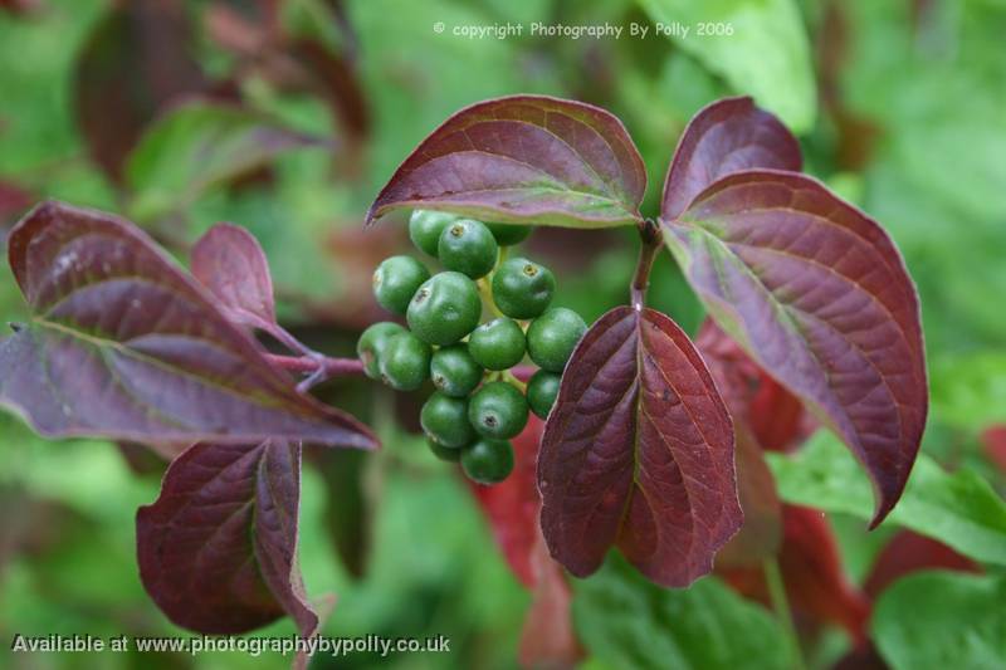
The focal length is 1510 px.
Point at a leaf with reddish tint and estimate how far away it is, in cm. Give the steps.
Location: (814, 308)
Edges: (721, 180), (917, 451)
Apparent size = √((917 − 721)² + (451 − 180)²) = 334 px
True size ≈ 2.5 cm
Depth = focal length × true size ÷ apparent size = 1510 × 2.5 ÷ 334 = 11.3 cm
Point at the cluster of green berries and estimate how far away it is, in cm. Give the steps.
Location: (470, 343)
Edges: (448, 215), (496, 482)
Apparent size = √((496 − 448)² + (482 − 215)²) = 271 px
True size ≈ 2.2 cm
Depth = focal length × true size ÷ apparent size = 1510 × 2.2 ÷ 271 = 12.3 cm
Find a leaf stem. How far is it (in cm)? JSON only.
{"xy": [316, 367], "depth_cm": 12.9}
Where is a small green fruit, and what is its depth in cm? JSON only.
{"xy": [444, 308], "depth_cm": 12.1}
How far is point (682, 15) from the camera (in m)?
0.15
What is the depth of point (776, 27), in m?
0.16
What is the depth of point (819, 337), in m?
0.11
